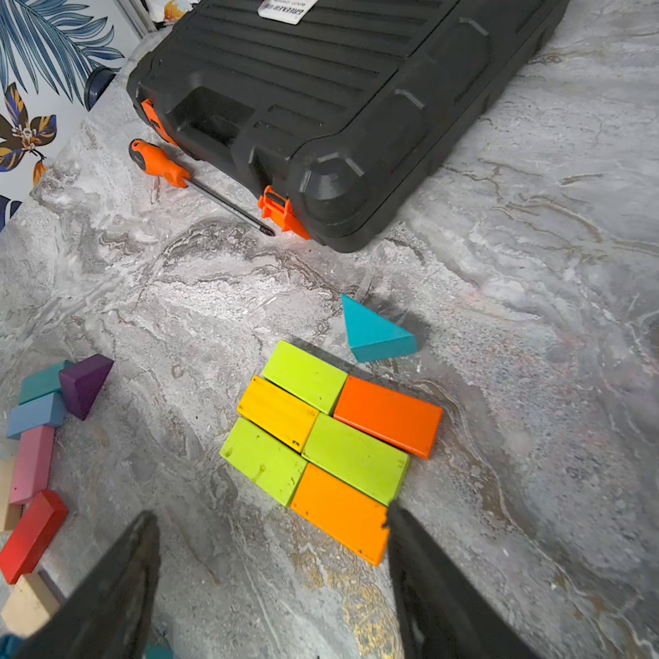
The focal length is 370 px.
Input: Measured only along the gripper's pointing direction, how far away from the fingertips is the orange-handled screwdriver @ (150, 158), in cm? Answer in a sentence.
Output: Looking down the gripper's axis, the fingertips are behind the orange-handled screwdriver @ (150, 158) by 41 cm.
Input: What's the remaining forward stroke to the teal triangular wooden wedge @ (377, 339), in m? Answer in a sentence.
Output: The approach-axis offset between the TCP and the teal triangular wooden wedge @ (377, 339) is 0.14 m.
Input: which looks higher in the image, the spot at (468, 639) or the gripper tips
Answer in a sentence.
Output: In the image, the gripper tips appear higher than the spot at (468, 639).
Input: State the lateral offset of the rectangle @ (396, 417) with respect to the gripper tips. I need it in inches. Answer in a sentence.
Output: Taken left-right from the claw, the rectangle @ (396, 417) is located 3 in to the right.
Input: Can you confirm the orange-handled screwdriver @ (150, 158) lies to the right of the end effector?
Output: no
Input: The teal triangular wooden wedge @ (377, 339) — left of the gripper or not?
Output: no
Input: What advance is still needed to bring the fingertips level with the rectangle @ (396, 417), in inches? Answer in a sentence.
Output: Ignoring sideways offset, the rectangle @ (396, 417) is ahead of the fingertips along the gripper's pointing direction by 5 in.
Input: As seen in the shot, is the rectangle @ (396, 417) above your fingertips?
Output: Yes.
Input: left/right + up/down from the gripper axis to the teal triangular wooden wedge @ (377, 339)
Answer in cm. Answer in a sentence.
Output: The in-plane displacement from the gripper axis to the teal triangular wooden wedge @ (377, 339) amounts to 6 cm to the right and 3 cm down.
